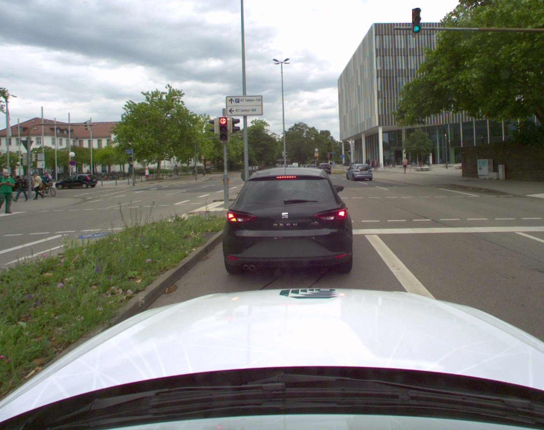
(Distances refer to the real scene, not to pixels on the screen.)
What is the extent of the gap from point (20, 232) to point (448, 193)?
52.6ft

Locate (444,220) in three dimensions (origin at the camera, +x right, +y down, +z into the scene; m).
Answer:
(4.31, 0.13, 8.24)

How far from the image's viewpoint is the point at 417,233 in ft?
22.6

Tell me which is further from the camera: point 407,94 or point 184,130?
point 184,130

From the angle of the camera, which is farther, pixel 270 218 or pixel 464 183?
pixel 464 183

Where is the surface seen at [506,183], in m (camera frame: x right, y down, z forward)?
(13.04, -1.65, 17.72)

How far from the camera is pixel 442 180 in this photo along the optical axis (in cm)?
2356

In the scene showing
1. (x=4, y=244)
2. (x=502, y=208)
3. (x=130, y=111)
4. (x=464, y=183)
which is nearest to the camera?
(x=4, y=244)

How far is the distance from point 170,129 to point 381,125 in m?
39.5

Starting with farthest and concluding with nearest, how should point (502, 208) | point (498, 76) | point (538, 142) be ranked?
point (538, 142), point (498, 76), point (502, 208)

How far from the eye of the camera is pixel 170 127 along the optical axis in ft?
141

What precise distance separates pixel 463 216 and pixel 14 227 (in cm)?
1319

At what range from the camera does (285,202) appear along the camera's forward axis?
4198 millimetres

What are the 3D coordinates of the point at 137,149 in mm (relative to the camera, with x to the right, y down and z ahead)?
(-15922, -7952, 41607)

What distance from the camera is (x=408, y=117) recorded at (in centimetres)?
2051

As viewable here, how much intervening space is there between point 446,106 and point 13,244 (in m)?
21.4

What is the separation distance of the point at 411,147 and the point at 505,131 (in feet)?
70.6

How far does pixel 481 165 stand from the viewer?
22099 mm

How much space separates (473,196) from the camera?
45.7 feet

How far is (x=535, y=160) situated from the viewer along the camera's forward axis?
17.8 meters

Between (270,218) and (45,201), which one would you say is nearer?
(270,218)

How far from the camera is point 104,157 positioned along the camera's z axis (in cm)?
5923

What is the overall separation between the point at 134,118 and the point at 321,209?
45.9 metres
